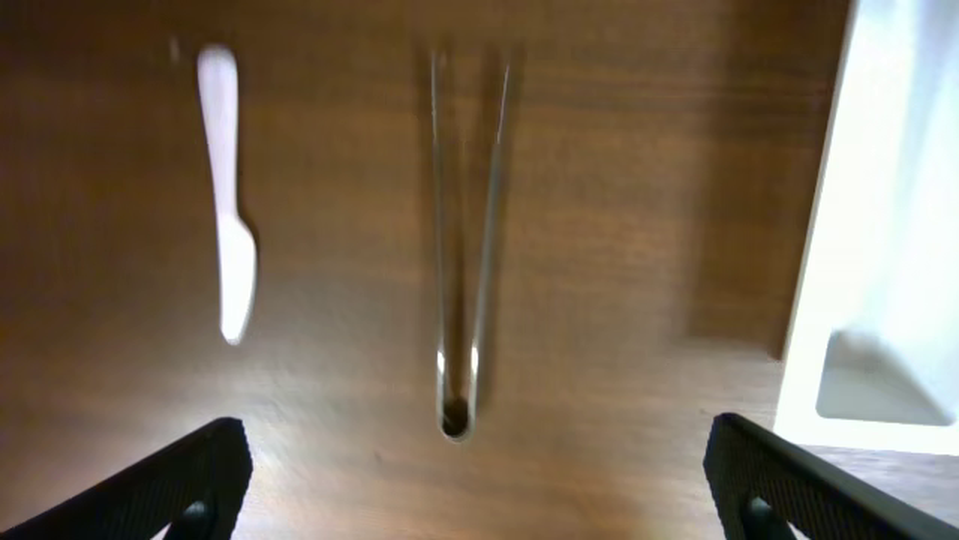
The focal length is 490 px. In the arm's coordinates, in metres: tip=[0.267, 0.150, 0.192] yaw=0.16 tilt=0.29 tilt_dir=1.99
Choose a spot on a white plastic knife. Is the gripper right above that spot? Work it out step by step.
White plastic knife: pixel (215, 62)
Spot straight below the gripper: (505, 267)
Error right in the picture ≈ -0.172 m
Error up in the picture ≈ 0.119 m
Picture right, in the arm's axes = (cos(yaw), sin(yaw)) = (cos(0.16), sin(0.16)) = (0.987, 0.159)
Picture up, in the arm's axes = (-sin(yaw), cos(yaw)) = (-0.159, 0.987)
Move = error right × picture right + error up × picture up = -0.172 × (0.987, 0.159) + 0.119 × (-0.159, 0.987) = (-0.189, 0.090) m
Goal = tip + move = (0.267, 0.150) + (-0.189, 0.090) = (0.078, 0.240) m
Distance to move = √((-0.189)² + 0.090²) = 0.209 m
Lined up (within 0.02 m)? 0.209 ≥ 0.02, so no
